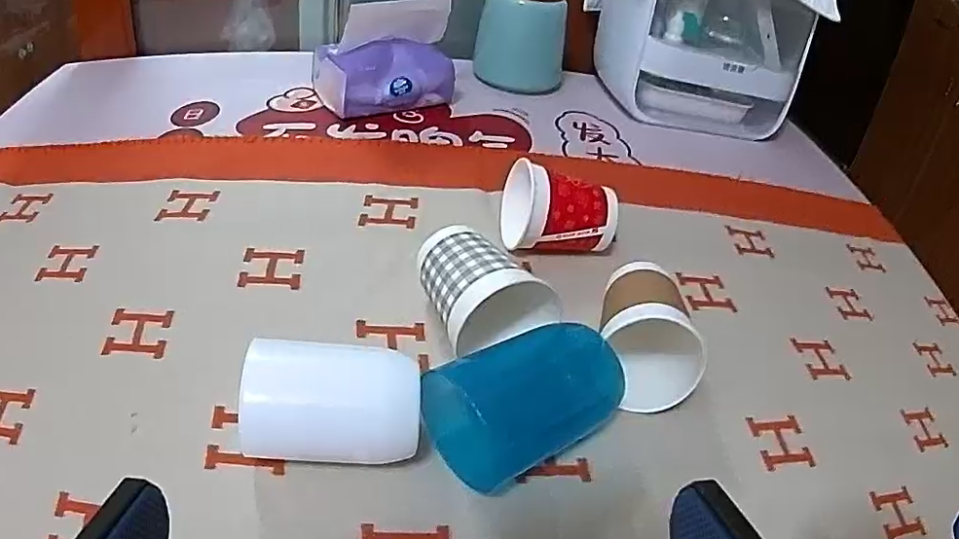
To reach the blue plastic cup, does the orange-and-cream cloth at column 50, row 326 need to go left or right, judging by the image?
right
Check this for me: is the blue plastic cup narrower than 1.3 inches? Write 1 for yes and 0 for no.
0
